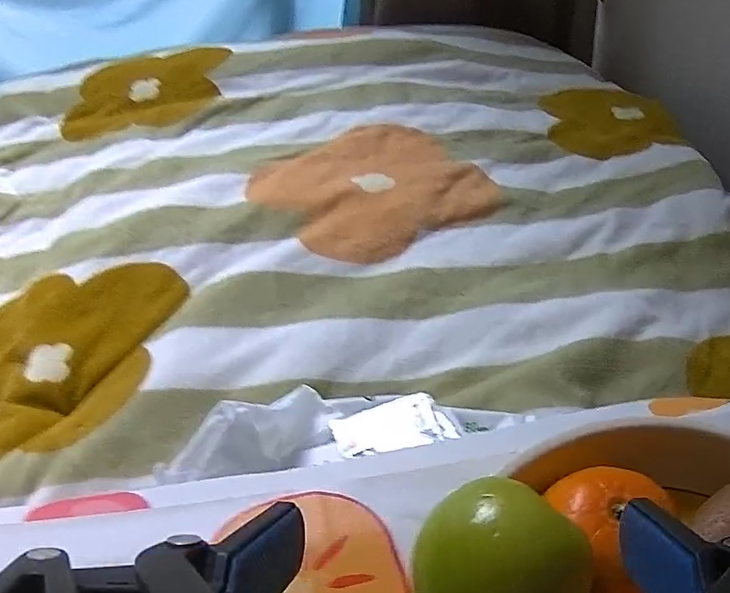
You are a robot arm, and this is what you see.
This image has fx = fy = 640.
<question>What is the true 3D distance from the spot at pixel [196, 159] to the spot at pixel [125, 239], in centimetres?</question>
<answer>~17.4 cm</answer>
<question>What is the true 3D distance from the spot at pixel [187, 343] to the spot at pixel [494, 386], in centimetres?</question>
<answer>~27.1 cm</answer>
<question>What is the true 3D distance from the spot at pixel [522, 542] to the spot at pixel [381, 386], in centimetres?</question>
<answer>~38.0 cm</answer>
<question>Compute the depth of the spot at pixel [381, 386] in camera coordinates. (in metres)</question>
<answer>Depth: 0.540 m.</answer>
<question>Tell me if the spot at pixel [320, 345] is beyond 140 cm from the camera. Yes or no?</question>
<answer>no</answer>
